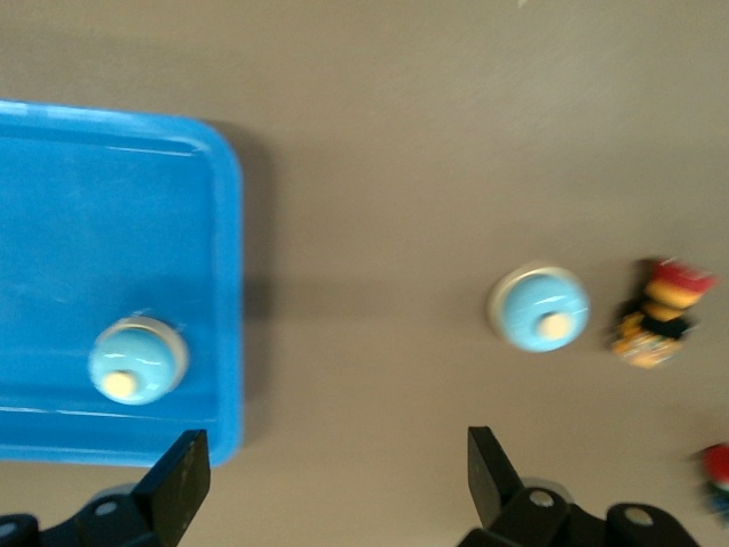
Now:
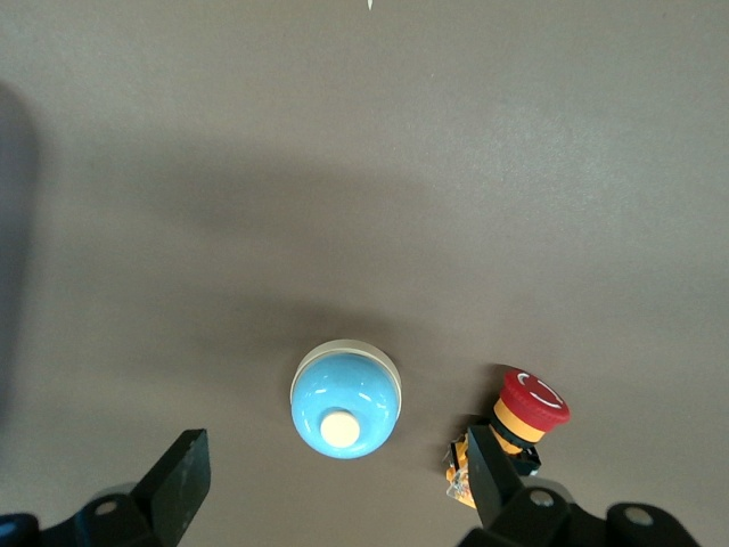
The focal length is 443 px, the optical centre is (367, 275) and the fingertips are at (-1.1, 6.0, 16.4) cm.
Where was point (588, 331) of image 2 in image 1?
[713, 217]
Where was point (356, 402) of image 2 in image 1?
[560, 305]
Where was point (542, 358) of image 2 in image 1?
[681, 245]
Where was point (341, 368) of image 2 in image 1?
[540, 285]
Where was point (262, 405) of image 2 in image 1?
[467, 330]
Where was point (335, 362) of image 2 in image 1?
[533, 282]
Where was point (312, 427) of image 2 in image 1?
[531, 331]
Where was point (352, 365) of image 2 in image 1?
[547, 281]
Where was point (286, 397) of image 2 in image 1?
[485, 319]
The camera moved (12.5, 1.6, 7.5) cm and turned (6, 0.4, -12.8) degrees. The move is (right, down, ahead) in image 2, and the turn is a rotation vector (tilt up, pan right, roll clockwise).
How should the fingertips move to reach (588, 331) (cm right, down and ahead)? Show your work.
In image 1: (713, 217)
Lens distortion: small
Without the rotation = (713, 217) rotated by (-6, -0.4, 12.8) degrees = (707, 341)
Disparity in x = 707 - 588 = 119 px
Pixels from centre = 707 - 367 = 340 px
Depth = (focal length * move right - pixels from centre * move ahead) / disparity = (443 * 12.5 - 340 * 7.5) / 119 = (5537.5 - 2550) / 119 = 2987.5 / 119 = 25.1 cm
Right of the camera ≈ 12.7 cm
Down from the camera ≈ 3.2 cm
Offset = (right, down, depth) - fingertips = (12.7, 3.2, 25.1) - (-1.1, 6.0, 16.4) = (13.8, -2.8, 8.7) cm
Would the fingertips close on that exact spot? no
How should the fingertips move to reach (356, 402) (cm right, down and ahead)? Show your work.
In image 1: (560, 305)
Lens distortion: small
Without the rotation = (560, 305) rotated by (-6, -0.4, 12.8) degrees = (543, 394)
Disparity in x = 543 - 356 = 187 px
Pixels from centre = 543 - 367 = 176 px
Depth = (focal length * move right - pixels from centre * move ahead) / disparity = (443 * 12.5 - 176 * 7.5) / 187 = (5537.5 - 1320) / 187 = 4217.5 / 187 = 22.6 cm
Right of the camera = (x - centre x) * depth / focal length = (356 - 367) * 22.6 / 443 = -0.6 cm
Down from the camera = (y - centre y) * depth / focal length = (402 - 275) * 22.6 / 443 = 6.5 cm
Offset = (right, down, depth) - fingertips = (-0.6, 6.5, 22.6) - (-1.1, 6.0, 16.4) = (0.5, 0.5, 6.2) cm
Would the fingertips close on that exact spot? no
